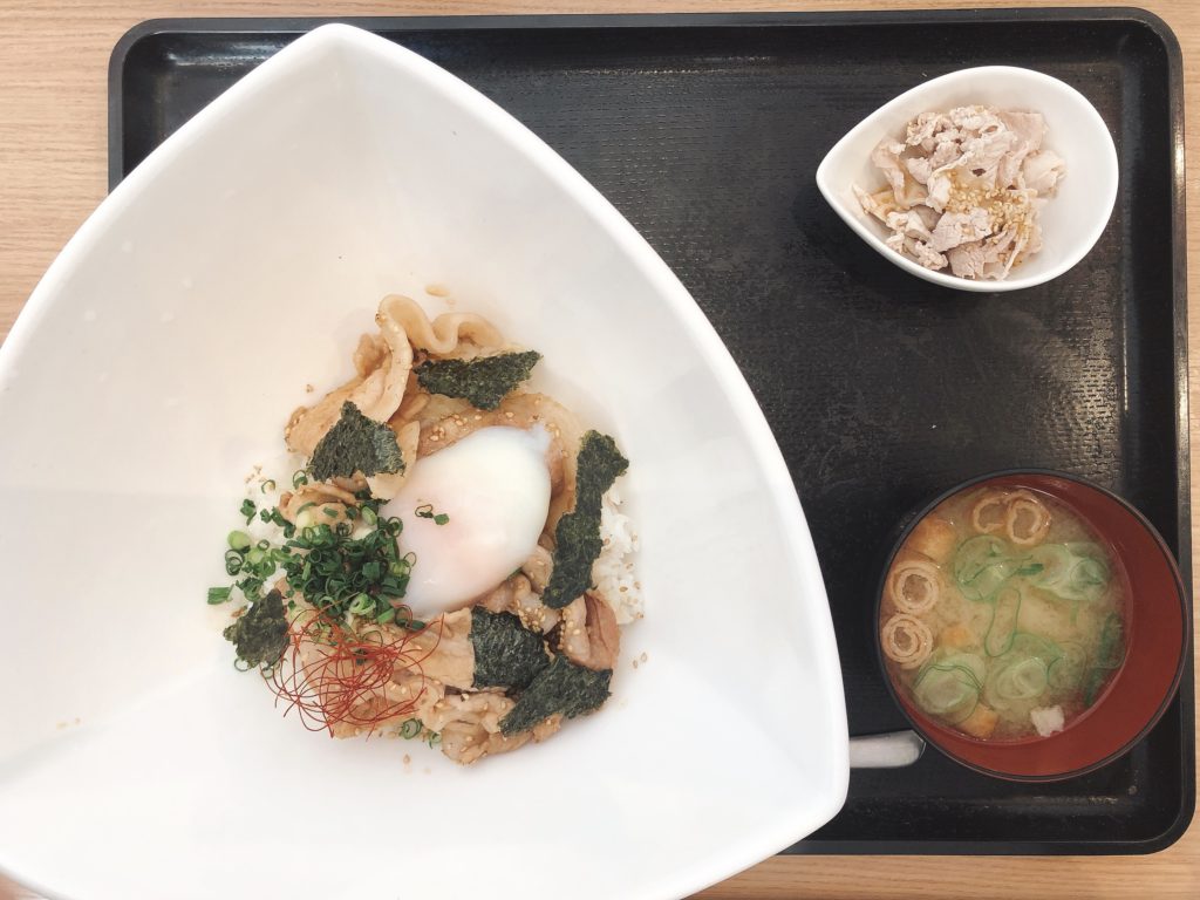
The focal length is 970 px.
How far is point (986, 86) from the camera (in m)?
0.35
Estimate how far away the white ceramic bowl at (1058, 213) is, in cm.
37.8
